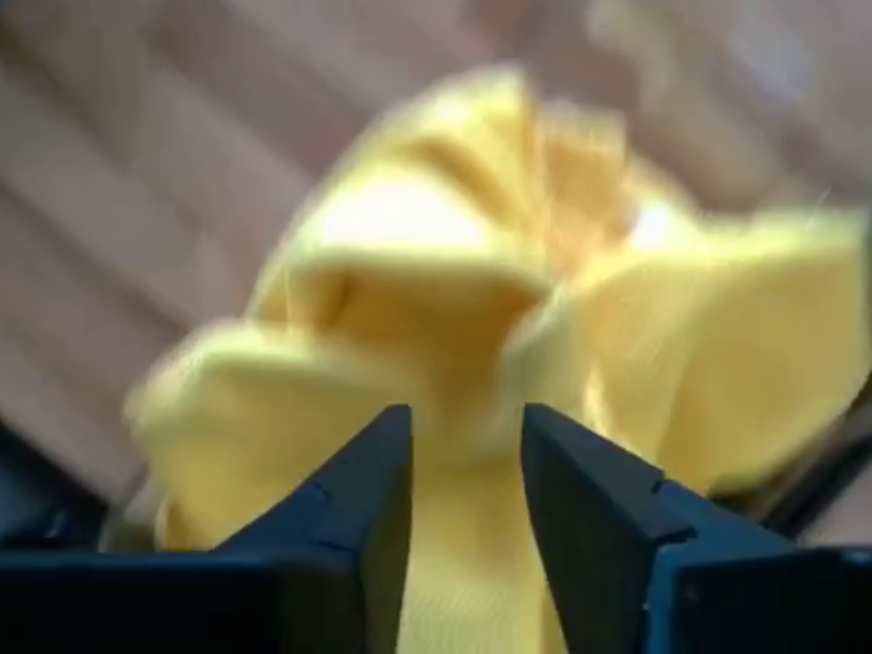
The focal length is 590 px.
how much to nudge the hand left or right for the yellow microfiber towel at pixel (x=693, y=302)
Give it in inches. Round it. 3 in to the right
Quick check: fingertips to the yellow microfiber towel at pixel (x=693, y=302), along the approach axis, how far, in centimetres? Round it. 6 cm
